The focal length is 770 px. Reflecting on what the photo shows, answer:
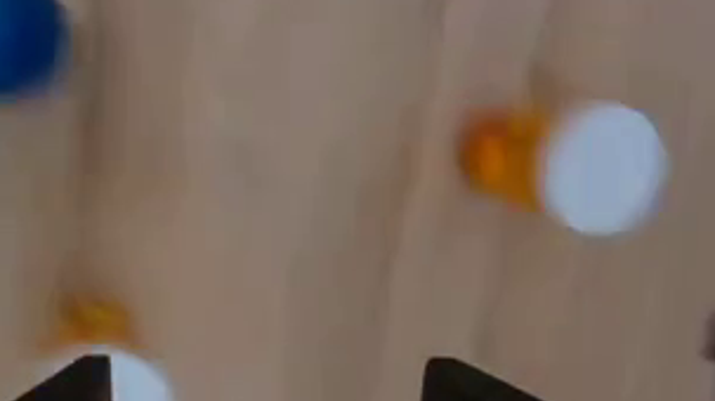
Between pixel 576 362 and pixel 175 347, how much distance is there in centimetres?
19.3

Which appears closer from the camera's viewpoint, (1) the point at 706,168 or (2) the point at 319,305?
(2) the point at 319,305

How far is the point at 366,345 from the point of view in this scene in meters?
0.335

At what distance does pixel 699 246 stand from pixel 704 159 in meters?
0.042

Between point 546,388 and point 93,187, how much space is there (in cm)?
23.1

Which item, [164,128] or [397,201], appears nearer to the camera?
[164,128]

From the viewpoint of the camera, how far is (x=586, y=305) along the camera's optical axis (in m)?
0.377

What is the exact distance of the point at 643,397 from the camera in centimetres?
39.9

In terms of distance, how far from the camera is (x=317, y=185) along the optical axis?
315 millimetres

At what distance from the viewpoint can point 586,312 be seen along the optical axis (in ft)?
1.239

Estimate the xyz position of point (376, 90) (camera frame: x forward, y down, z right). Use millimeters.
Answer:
(319, -44, 6)

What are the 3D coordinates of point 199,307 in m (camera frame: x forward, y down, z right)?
(0.303, 0.043, -0.064)

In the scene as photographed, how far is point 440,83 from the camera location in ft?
1.081

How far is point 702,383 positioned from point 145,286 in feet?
0.938

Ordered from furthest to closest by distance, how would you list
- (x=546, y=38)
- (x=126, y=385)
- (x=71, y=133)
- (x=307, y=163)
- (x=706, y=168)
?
(x=706, y=168)
(x=546, y=38)
(x=307, y=163)
(x=71, y=133)
(x=126, y=385)

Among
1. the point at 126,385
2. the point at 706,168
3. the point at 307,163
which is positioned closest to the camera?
the point at 126,385

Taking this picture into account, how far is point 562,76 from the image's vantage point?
1.154 feet

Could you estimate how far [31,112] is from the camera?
10.49 inches

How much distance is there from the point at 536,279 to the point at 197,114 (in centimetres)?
17.3

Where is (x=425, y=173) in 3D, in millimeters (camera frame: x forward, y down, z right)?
(333, -11, 27)

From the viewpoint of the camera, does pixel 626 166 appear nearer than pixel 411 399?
Yes

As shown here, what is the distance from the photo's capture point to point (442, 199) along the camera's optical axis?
1.111ft

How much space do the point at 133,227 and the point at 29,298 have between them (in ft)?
0.159
